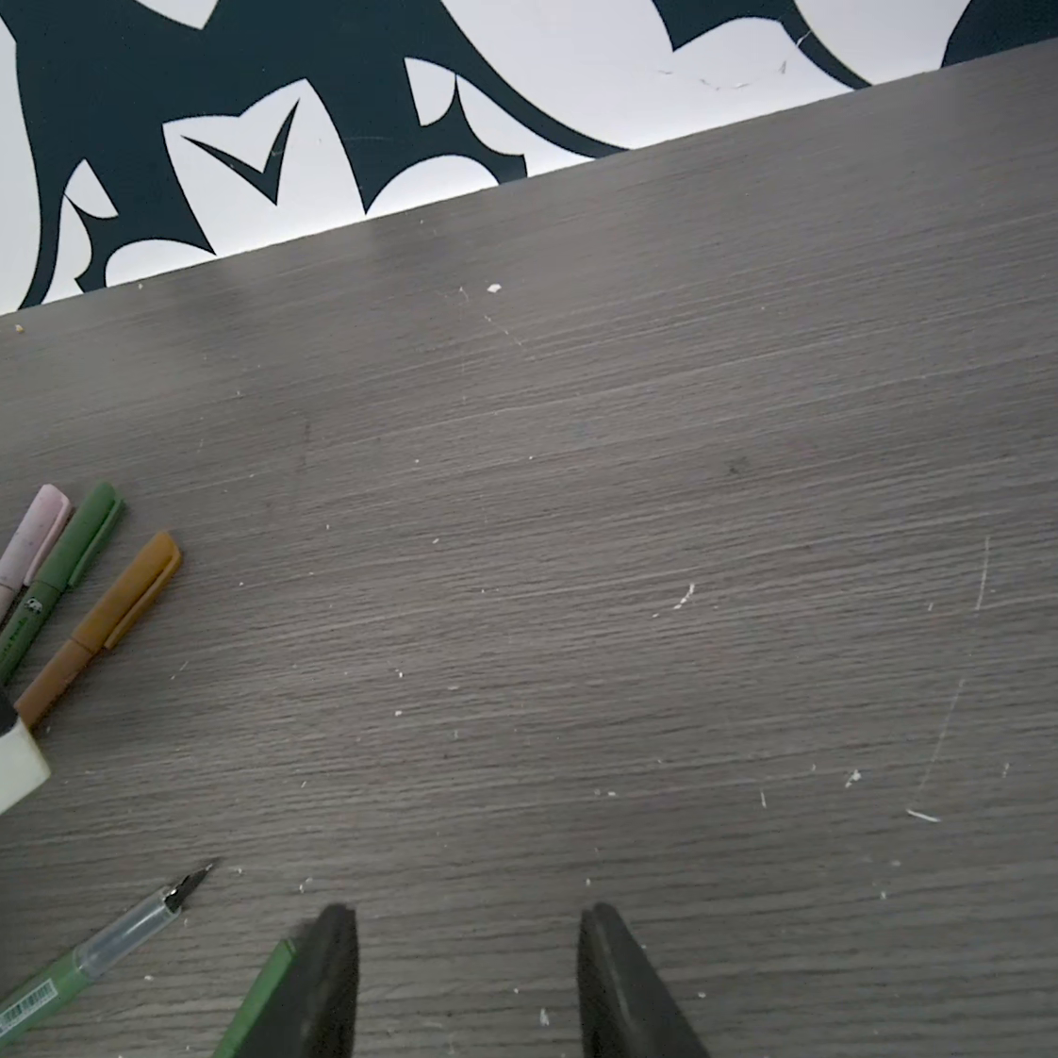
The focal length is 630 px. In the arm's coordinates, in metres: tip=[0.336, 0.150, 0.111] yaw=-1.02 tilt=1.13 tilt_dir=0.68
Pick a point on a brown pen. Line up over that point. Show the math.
Brown pen: pixel (143, 579)
Going straight down, the gripper lands at: (566, 999)
Gap right in the image ~ -0.171 m
Gap up in the image ~ 0.155 m
Image right, in the arm's axes = (cos(yaw), sin(yaw)) = (cos(-1.02), sin(-1.02)) = (0.523, -0.852)
Image up, in the arm's axes = (-sin(yaw), cos(yaw)) = (0.852, 0.523)
Move = gap right * image right + gap up * image up = -0.171 * (0.523, -0.852) + 0.155 * (0.852, 0.523) = (0.043, 0.227) m
Target = tip + move = (0.336, 0.150) + (0.043, 0.227) = (0.379, 0.377) m
Distance to move = sqrt(0.043**2 + 0.227**2) = 0.231 m
Lined up before the move (within 0.02 m)? 0.231 >= 0.02, so no
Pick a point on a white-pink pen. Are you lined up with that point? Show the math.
White-pink pen: pixel (42, 524)
Going straight down, the gripper lands at: (566, 999)
Gap right in the image ~ -0.244 m
Gap up in the image ~ 0.199 m
Image right, in the arm's axes = (cos(yaw), sin(yaw)) = (cos(-1.02), sin(-1.02)) = (0.523, -0.852)
Image up, in the arm's axes = (-sin(yaw), cos(yaw)) = (0.852, 0.523)
Move = gap right * image right + gap up * image up = -0.244 * (0.523, -0.852) + 0.199 * (0.852, 0.523) = (0.042, 0.312) m
Target = tip + move = (0.336, 0.150) + (0.042, 0.312) = (0.378, 0.462) m
Distance to move = sqrt(0.042**2 + 0.312**2) = 0.315 m
Lined up (within 0.02 m)? 0.315 >= 0.02, so no
